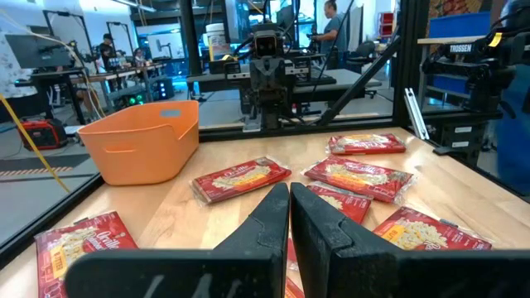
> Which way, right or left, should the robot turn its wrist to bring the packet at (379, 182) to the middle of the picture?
right
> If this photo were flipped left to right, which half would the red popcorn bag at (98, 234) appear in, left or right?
right
